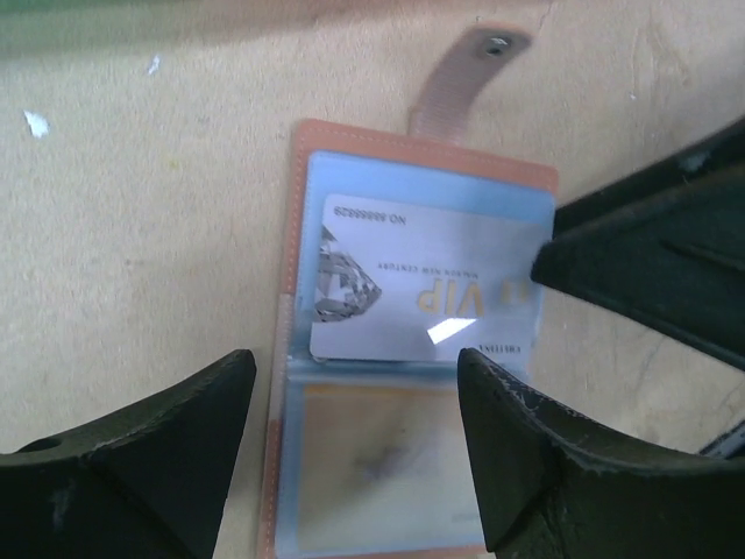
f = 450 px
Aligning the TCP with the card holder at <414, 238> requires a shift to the right.
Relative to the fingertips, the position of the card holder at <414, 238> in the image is higher.
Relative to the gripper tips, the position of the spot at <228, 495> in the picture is lower.
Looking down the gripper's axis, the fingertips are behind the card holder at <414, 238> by 4 centimeters.
